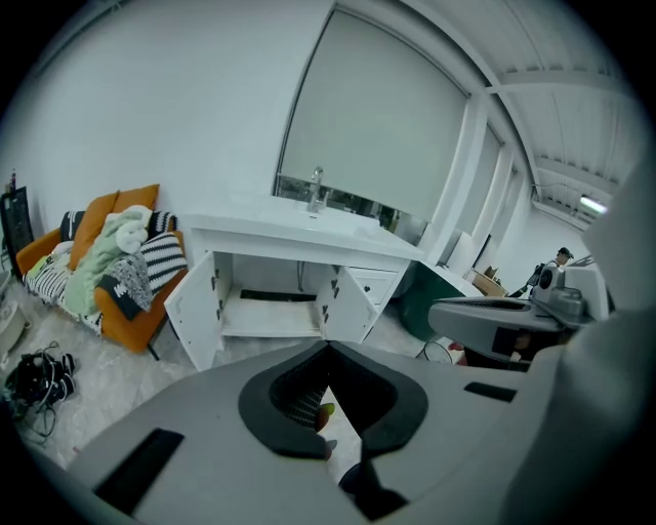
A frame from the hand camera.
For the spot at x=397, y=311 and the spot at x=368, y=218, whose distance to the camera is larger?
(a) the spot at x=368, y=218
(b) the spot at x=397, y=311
(b) the spot at x=397, y=311

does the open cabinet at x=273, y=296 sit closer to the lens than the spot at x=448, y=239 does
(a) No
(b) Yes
(b) Yes

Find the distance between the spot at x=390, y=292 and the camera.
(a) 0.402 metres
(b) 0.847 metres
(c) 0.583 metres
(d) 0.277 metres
(b) 0.847 metres

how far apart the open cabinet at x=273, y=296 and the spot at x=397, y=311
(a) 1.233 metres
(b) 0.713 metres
(a) 1.233 metres

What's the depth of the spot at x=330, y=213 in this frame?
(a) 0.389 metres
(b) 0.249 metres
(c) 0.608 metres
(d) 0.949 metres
(d) 0.949 metres

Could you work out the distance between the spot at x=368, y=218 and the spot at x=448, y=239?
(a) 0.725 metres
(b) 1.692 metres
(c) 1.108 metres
(c) 1.108 metres

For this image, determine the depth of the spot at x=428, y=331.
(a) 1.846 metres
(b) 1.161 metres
(b) 1.161 metres

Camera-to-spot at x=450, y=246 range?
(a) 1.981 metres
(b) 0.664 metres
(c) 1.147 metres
(a) 1.981 metres

